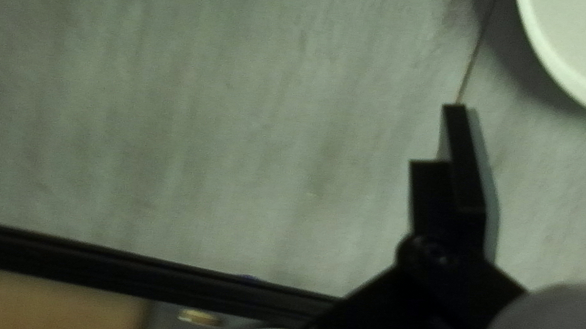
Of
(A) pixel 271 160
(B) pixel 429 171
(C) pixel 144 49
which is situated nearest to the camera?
(B) pixel 429 171

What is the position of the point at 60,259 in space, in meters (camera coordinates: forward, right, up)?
(0.451, -0.145, -0.060)

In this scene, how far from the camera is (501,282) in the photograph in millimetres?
97

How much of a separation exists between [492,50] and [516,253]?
0.523 feet

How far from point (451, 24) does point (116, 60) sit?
21.7 centimetres

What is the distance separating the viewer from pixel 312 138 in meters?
0.452

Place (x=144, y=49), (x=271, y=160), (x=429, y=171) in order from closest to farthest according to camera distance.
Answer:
(x=429, y=171) → (x=144, y=49) → (x=271, y=160)

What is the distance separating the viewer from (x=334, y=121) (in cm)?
44.9

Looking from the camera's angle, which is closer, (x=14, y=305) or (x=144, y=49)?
(x=144, y=49)

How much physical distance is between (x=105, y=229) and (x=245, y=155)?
10.3 cm

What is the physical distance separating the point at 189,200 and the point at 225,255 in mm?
47

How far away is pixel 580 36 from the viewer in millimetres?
439

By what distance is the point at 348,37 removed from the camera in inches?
17.02

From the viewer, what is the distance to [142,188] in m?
0.454

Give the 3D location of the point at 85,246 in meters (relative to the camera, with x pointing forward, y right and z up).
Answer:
(0.460, -0.133, -0.053)

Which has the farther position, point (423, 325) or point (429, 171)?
point (429, 171)

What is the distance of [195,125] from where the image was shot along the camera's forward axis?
443 mm

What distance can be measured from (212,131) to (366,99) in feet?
0.343

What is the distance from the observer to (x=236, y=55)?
43.1cm

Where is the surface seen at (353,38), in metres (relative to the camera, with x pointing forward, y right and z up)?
(0.433, 0.040, 0.084)

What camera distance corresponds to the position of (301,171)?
0.458 meters

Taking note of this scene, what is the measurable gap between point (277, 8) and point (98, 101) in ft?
0.413

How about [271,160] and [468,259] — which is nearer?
[468,259]
